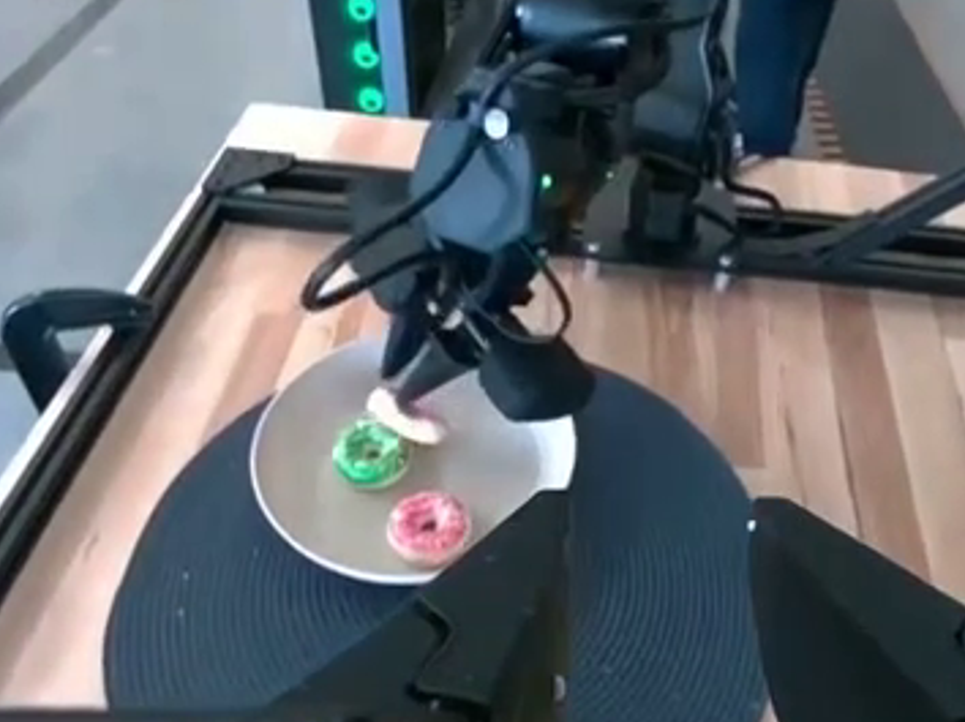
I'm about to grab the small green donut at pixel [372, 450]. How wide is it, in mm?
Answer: 45 millimetres
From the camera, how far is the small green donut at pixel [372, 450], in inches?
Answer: 21.9 inches
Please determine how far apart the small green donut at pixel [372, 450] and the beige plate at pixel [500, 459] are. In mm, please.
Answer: 82 millimetres
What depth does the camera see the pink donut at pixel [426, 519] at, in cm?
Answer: 52.4 centimetres
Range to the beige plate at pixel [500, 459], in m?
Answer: 0.579 metres
